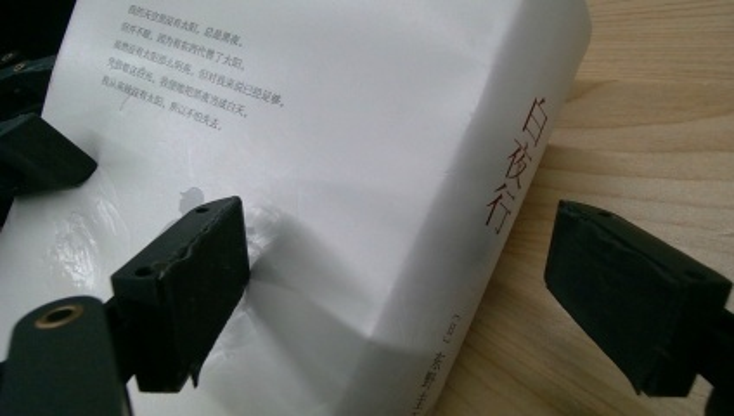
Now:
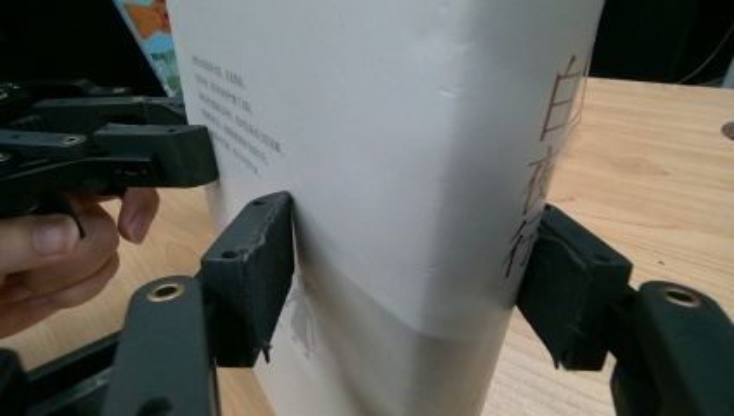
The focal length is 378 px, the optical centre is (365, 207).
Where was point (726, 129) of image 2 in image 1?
out of view
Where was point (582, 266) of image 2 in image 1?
on the gripper
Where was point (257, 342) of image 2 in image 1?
on the gripper
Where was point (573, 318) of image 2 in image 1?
on the gripper
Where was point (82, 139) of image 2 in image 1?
out of view
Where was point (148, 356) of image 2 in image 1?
on the gripper
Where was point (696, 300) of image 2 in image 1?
out of view
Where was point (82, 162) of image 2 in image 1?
out of view
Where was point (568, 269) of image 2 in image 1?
on the gripper
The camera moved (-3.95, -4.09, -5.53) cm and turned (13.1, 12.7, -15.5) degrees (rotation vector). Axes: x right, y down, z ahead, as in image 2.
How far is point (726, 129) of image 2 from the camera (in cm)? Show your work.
Match in image 1: out of view, so can't triangulate
Depth ≈ 32.2 cm
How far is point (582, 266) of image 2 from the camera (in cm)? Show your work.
Match in image 1: it moves with the camera, so can't triangulate
Depth ≈ 7.0 cm
